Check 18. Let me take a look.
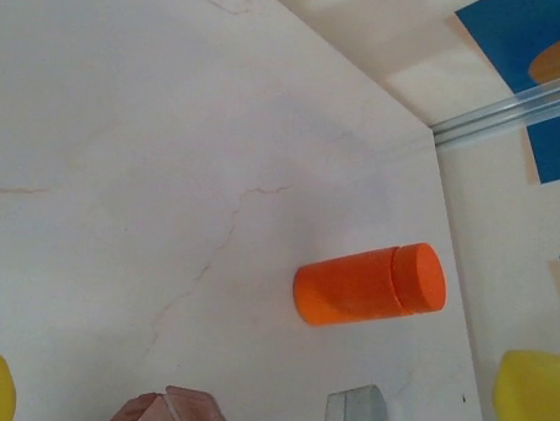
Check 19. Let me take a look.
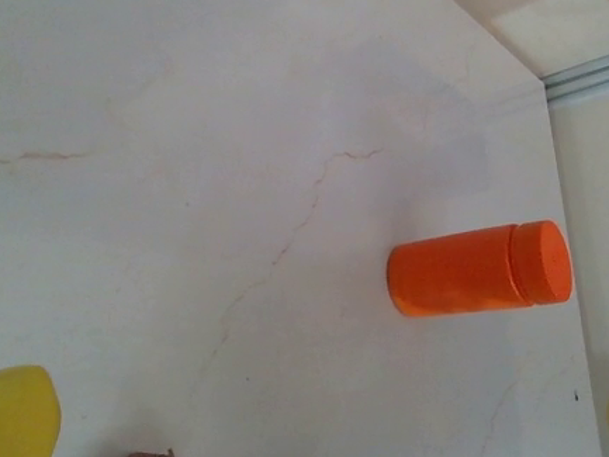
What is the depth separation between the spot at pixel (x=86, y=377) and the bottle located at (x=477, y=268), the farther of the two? 116 mm
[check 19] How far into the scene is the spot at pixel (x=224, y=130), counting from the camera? 298 mm
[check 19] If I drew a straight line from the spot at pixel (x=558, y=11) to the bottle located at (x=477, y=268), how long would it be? 436 mm
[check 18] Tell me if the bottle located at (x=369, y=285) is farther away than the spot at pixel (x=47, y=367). yes
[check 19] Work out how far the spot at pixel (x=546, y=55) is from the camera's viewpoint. 709 mm
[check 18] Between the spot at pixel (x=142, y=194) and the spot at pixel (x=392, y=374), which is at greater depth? the spot at pixel (x=392, y=374)
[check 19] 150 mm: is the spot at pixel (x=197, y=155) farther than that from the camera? yes
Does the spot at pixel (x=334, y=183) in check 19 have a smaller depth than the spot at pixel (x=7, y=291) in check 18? no
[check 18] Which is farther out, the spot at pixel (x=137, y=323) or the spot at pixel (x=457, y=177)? the spot at pixel (x=457, y=177)
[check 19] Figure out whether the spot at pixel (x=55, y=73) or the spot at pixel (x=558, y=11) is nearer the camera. the spot at pixel (x=55, y=73)
